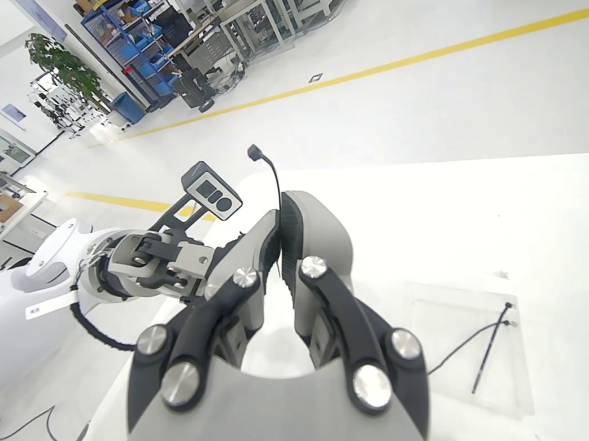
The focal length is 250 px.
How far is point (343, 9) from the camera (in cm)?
328.1
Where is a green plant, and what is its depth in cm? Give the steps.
Location: (67, 70)
Endpoints: (61, 83), (80, 59)
Size in pixels = √((80 - 61)² + (83 - 59)²) = 31 px
Real size ≈ 54.3 cm
Distance = focal length × real size / size in pixels = 250 × 54.3 / 31 = 437.9 cm
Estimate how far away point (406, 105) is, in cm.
162.3
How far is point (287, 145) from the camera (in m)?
1.966
